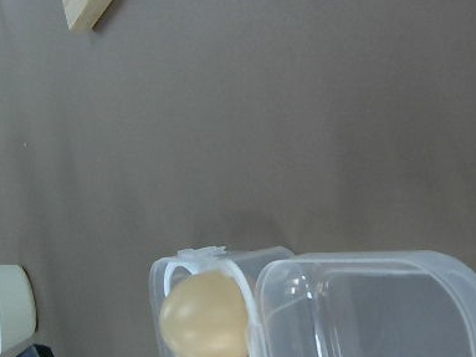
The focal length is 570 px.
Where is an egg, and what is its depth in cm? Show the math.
Pixel: (203, 311)
Endpoints: (159, 319), (247, 319)
Span in pixels = 247 - 159 = 88 px
Real span ≈ 3.9 cm
Depth = focal length × real span / span in pixels = 570 × 3.9 / 88 = 25.3 cm
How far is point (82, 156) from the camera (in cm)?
50.7
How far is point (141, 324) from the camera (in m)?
0.449
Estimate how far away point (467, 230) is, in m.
0.192
